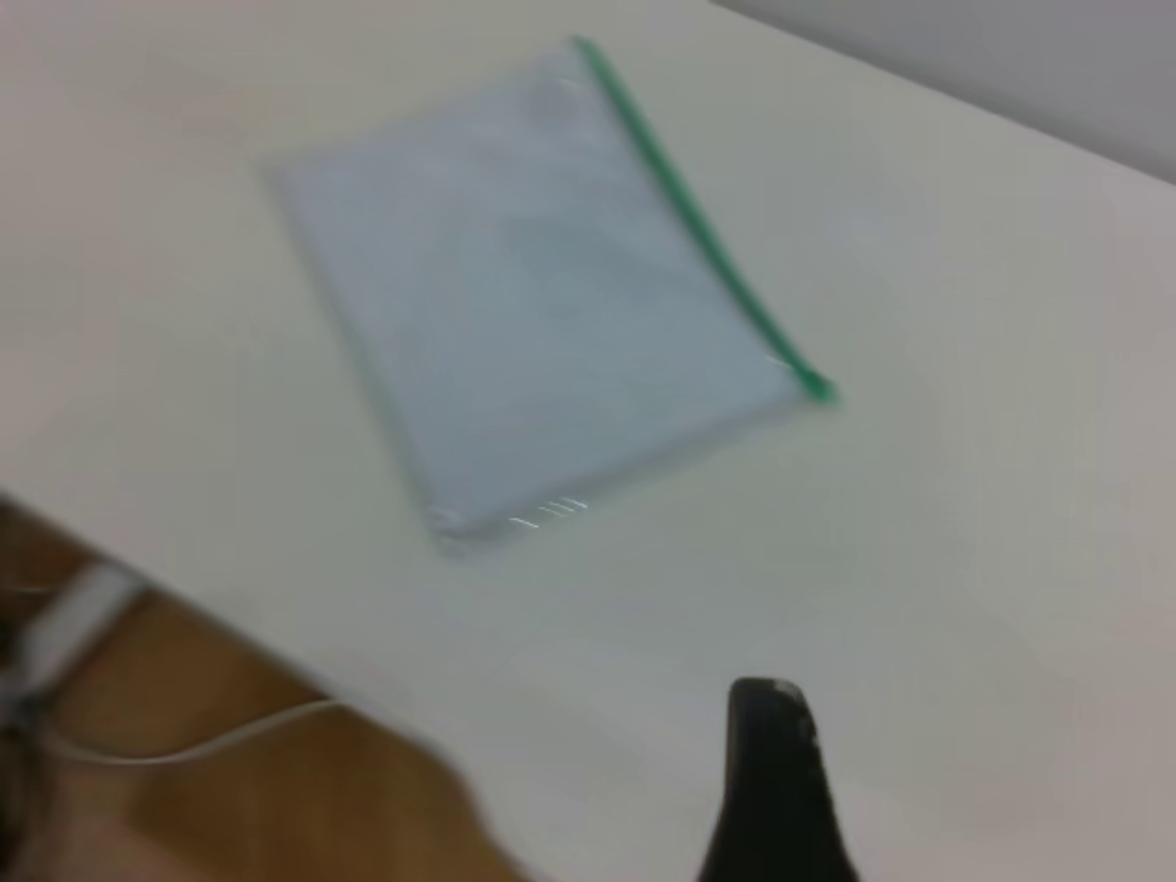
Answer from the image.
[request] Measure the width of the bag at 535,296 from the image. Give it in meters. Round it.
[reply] About 0.24 meters.
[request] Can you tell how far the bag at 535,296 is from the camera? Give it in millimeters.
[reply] About 673 millimeters.
